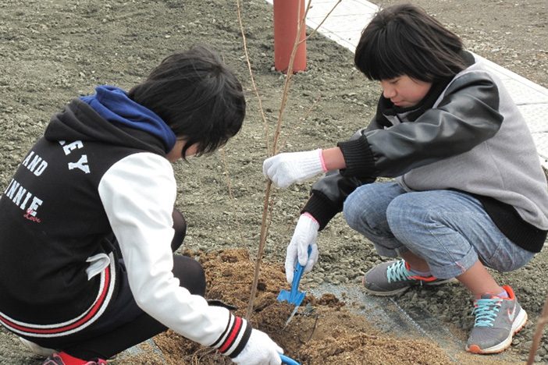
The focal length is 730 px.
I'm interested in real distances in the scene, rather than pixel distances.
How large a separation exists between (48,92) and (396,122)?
9.34ft

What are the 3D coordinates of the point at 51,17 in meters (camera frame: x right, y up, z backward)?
(-1.96, 1.45, -6.40)

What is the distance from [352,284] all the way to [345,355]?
2.06 feet

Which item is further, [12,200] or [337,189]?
[337,189]

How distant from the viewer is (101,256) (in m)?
2.21

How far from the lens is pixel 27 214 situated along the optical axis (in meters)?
2.05

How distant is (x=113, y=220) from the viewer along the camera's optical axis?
191cm

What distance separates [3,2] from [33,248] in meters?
5.49

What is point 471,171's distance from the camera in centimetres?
259

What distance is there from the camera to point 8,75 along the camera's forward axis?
5027mm

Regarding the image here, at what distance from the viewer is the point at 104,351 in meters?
2.34

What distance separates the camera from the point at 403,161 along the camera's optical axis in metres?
2.49

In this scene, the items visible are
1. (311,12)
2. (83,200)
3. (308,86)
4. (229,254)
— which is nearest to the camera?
(83,200)

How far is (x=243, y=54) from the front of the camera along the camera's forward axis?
222 inches

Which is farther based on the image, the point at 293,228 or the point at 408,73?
the point at 293,228

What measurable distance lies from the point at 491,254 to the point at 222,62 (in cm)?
120

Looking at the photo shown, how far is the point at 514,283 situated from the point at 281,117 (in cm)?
135

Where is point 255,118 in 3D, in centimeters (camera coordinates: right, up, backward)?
(-12, 41, -471)

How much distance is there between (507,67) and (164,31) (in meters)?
2.75

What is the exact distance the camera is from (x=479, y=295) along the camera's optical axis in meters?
2.67

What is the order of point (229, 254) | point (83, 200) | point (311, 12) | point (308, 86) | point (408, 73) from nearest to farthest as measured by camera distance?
point (83, 200) < point (408, 73) < point (229, 254) < point (308, 86) < point (311, 12)

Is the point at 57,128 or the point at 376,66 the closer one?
the point at 57,128

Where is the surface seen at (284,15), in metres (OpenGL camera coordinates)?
(0.08, 1.20, -5.23)
